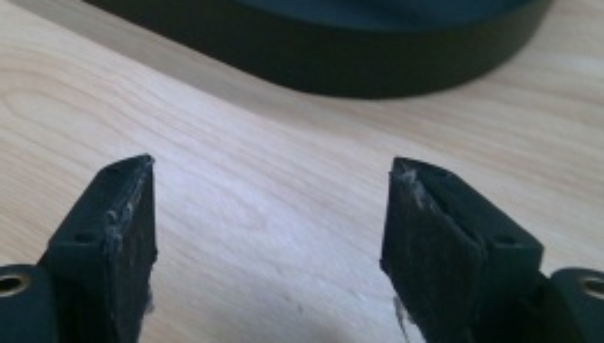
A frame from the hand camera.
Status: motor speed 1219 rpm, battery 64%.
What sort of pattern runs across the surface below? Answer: It has a pale wood grain with fine, streaky lines.
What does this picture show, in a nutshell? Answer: It shows an open black gripper above a light wooden surface, with part of a dark rimmed object at the top.
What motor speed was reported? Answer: 1219 rpm
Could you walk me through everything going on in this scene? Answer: Two black gripper fingers reach in from the lower left and lower right, open with nothing between them. Below them is a pale wooden surface. Along the top is part of a dark object with a raised, rounded rim and a dark blue interior.
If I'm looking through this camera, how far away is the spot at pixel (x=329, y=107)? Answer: 169 mm, roughly.
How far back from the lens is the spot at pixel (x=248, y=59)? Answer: About 170 mm from the camera.
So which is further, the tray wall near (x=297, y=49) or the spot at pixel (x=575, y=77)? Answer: The spot at pixel (x=575, y=77) is the farther one.
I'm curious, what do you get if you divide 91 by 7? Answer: 91 divided by 7 is 13.
